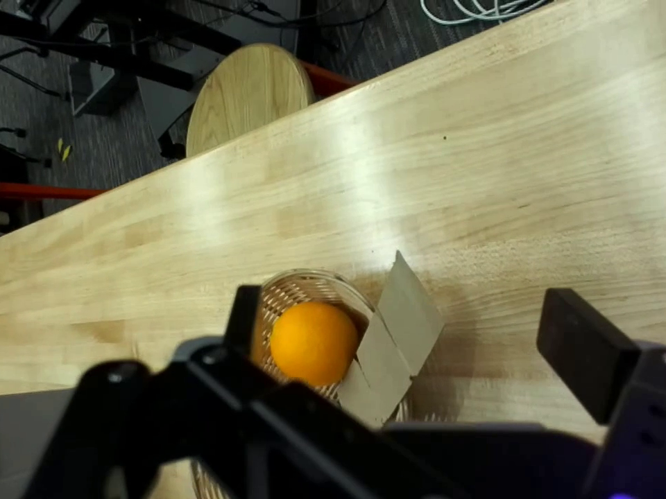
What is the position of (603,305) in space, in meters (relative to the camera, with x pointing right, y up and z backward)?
(0.141, -0.029, -0.273)

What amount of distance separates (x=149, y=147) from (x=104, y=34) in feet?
1.458

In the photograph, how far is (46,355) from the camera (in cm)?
68.0

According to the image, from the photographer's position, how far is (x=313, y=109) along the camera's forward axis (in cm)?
39.8

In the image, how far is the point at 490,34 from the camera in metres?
0.313

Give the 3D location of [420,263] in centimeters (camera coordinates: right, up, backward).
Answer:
(5.8, -0.9, -33.9)

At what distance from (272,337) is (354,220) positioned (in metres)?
0.104

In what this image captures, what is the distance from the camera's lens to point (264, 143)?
0.431 meters

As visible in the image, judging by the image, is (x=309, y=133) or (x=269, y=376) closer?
(x=269, y=376)

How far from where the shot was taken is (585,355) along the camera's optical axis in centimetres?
13.8

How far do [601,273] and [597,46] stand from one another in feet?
0.397

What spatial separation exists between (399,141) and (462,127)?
0.045m

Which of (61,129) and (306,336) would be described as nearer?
(306,336)

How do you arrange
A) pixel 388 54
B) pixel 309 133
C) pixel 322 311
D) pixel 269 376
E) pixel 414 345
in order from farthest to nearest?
pixel 388 54, pixel 309 133, pixel 322 311, pixel 414 345, pixel 269 376

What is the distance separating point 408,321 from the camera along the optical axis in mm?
254

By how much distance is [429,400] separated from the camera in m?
0.332

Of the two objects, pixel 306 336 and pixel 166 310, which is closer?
pixel 306 336

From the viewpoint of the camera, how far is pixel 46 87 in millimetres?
2653

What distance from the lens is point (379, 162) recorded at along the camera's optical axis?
0.360 meters

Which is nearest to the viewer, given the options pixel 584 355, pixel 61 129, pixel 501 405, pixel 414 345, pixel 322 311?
pixel 584 355

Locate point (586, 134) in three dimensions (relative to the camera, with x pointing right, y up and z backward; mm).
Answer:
(136, 62, -280)

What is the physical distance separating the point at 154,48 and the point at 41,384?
1.499 m

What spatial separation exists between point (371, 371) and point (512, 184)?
13.8cm
